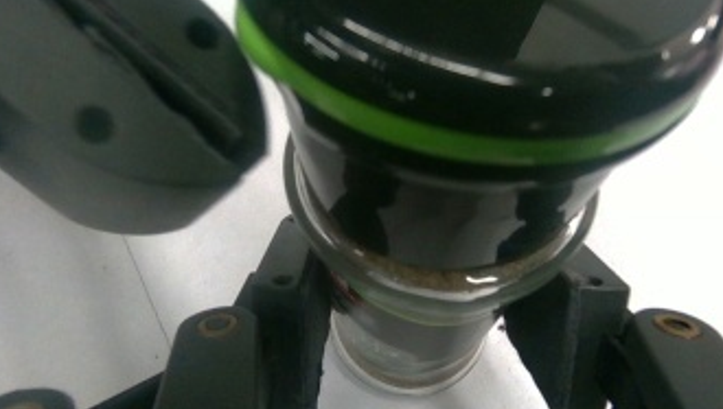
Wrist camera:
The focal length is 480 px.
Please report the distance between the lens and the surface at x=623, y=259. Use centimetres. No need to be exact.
14 centimetres
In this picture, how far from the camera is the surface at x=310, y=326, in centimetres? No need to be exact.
7 centimetres
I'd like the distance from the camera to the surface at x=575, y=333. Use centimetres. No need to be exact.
7 centimetres
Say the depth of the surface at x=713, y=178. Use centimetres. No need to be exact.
15 centimetres
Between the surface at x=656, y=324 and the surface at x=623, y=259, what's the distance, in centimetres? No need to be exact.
8 centimetres
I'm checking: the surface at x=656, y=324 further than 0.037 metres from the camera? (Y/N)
Y
